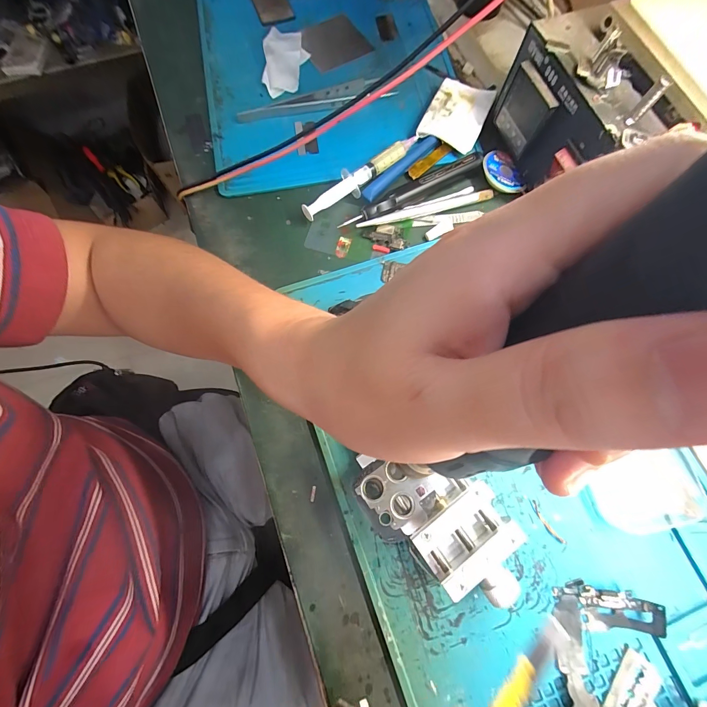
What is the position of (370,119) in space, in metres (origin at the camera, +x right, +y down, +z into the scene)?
(0.016, -0.217, 0.304)

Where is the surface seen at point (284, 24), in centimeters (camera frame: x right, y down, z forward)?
(-7.3, -35.0, 34.7)

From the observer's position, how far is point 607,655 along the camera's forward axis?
8.02 inches

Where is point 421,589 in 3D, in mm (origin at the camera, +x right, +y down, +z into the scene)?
(44, 154, 213)

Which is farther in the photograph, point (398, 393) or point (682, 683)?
point (682, 683)

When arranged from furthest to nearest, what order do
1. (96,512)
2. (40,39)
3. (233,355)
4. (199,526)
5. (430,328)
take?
(40,39) > (199,526) > (96,512) > (233,355) > (430,328)

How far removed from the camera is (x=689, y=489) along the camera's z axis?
0.734 ft

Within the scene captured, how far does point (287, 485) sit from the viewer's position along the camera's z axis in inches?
9.06

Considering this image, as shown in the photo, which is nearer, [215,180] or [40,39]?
[215,180]

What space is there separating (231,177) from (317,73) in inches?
6.06

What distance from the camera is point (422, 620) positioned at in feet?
0.68

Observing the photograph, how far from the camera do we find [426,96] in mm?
317

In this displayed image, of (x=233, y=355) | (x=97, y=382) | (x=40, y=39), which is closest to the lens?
(x=233, y=355)

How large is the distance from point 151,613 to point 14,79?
0.97 metres

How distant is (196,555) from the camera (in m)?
0.35

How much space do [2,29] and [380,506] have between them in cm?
108.4

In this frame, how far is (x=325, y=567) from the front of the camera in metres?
0.22

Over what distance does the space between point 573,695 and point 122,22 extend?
1.15m

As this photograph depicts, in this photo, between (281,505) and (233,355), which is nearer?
(233,355)

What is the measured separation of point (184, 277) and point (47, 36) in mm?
875

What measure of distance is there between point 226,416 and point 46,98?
4.632 feet

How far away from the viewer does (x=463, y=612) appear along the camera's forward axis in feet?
0.69

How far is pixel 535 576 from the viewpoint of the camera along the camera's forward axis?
21.5 cm
